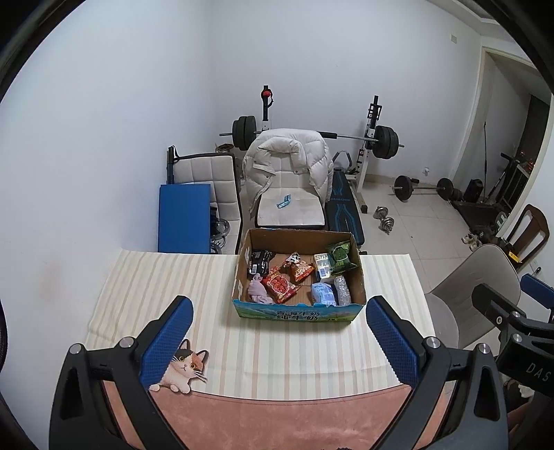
closer to camera (pixel (457, 278) vs pixel (319, 97)) ... pixel (457, 278)
farther one between pixel (289, 119) and pixel (182, 381) ... pixel (289, 119)
nearer the camera, the jacket-draped chair or pixel (112, 199) ... pixel (112, 199)
extra camera distance pixel (281, 131) compared to the green packet at (341, 257) (cm) ... 66.6
red snack packet position in the image ... (279, 284)
pixel (343, 113) vs the striped cloth at (166, 277) closest ... striped cloth at (166, 277)
